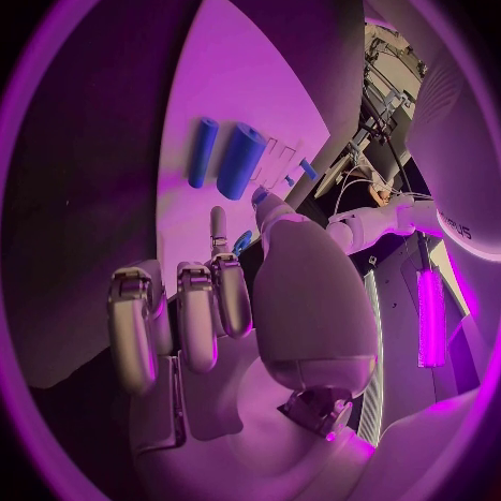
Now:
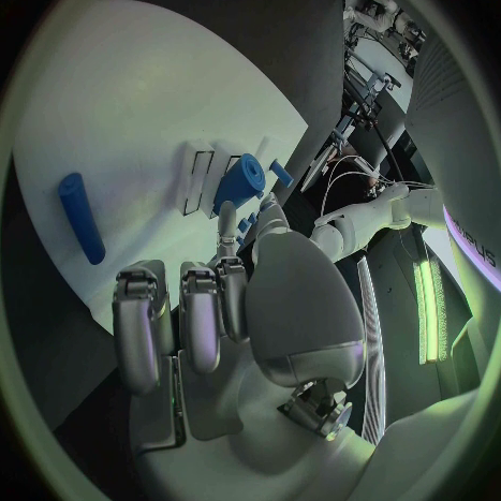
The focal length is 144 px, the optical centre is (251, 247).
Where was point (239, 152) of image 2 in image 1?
[289, 145]
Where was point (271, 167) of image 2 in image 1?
[301, 164]
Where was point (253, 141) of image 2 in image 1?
[294, 140]
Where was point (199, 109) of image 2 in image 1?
[273, 112]
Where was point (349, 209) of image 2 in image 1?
[359, 211]
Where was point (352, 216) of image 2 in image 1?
[362, 217]
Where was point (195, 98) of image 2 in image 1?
[274, 104]
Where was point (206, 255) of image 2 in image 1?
[239, 230]
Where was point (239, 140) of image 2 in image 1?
[287, 137]
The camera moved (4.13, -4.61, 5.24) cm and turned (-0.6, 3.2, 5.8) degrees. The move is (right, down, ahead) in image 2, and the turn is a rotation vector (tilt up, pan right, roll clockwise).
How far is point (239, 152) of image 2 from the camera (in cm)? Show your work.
Same point in image 1: (289, 145)
Lens distortion: too large to triangulate
Depth by eye: about 12.3 cm
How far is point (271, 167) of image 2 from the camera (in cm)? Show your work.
Same point in image 1: (301, 164)
Lens distortion: too large to triangulate
Depth by eye: about 22.7 cm
